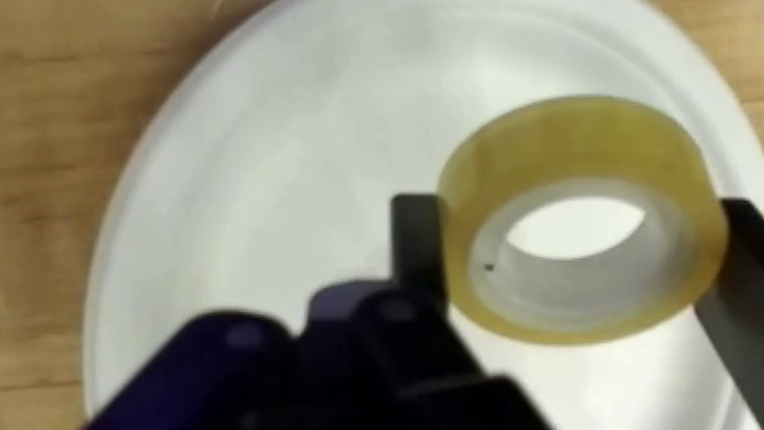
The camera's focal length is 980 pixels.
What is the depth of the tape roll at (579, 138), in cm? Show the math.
Real size ≈ 4.4 cm
Opposite edges: (443, 233), (721, 207)
Apparent size = √((721 − 443)² + (233 − 207)²) = 279 px
Distance from the camera = focal length × real size ÷ apparent size = 980 × 4.4 ÷ 279 = 15.5 cm
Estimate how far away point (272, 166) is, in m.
0.189
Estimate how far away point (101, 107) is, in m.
0.194
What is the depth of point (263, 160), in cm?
18.7
